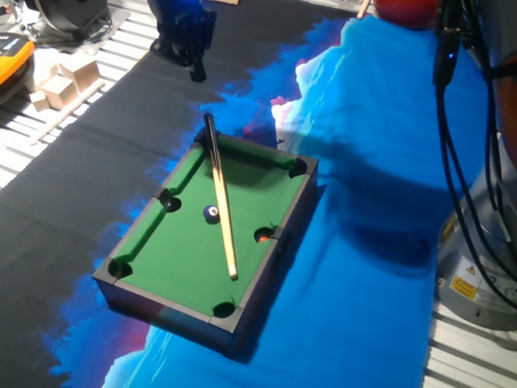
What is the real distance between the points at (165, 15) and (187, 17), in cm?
4.3
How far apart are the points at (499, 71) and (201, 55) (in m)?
0.452
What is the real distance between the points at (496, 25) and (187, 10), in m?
0.410
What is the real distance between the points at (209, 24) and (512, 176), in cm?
48.9
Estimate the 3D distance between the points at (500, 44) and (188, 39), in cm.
43.9
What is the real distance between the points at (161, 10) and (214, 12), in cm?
10.3
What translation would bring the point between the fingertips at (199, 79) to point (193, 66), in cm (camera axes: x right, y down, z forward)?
-0.5, -1.4, -2.9
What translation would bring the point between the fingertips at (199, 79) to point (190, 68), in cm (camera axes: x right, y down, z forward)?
-1.0, -1.1, -3.2
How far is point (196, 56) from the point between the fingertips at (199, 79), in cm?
4.0
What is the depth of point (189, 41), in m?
0.772
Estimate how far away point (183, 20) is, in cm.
75.7
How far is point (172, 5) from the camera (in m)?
0.714
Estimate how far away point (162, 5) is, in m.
0.716
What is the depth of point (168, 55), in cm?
75.4
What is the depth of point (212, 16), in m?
0.799
